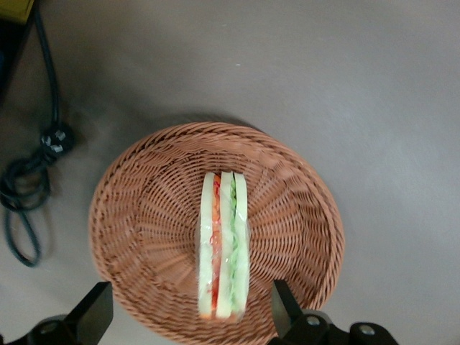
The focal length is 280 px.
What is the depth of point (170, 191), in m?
0.343
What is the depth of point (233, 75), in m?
0.311
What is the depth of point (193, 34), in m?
0.302
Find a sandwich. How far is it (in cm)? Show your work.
Location: (224, 233)
Edge pixels: (223, 172), (223, 319)
Size in pixels = 319 - 172 = 147 px
Real size ≈ 14.8 cm
Depth = focal length · real size / size in pixels = 280 · 14.8 / 147 = 28.2 cm
